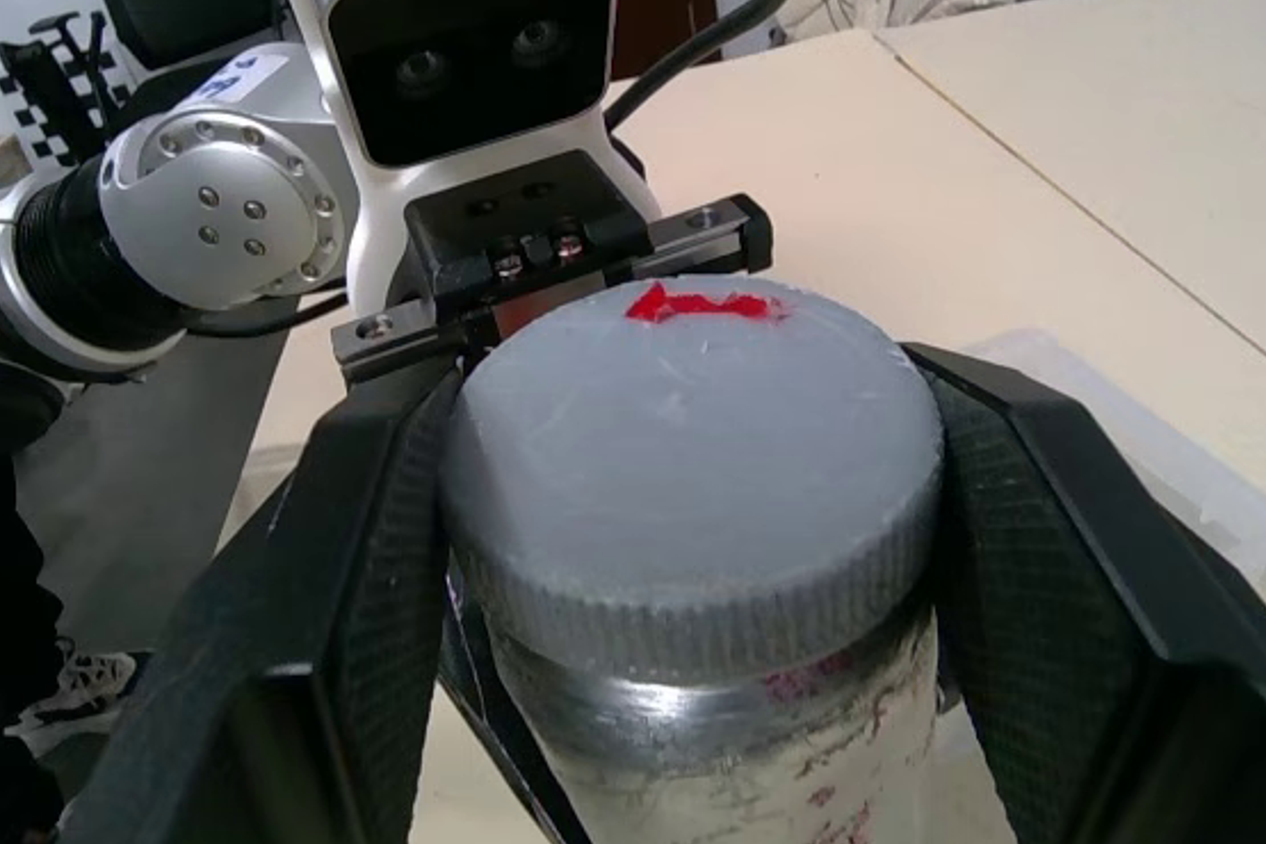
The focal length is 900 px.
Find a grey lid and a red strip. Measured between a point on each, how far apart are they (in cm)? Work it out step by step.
Grey lid: pixel (690, 498), depth: about 7.7 cm
Red strip: pixel (658, 304), depth: about 9.7 cm
Difference across the image: about 1.7 cm
Depth difference = 9.7 - 7.7 = 2.0 cm
Straight-line distance = sqrt(difference across the image^2 + depth difference^2) = sqrt(1.7^2 + 2.0^2) = 2.6 cm
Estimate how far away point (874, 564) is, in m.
0.07
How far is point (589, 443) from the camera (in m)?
0.08
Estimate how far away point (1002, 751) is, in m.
0.07
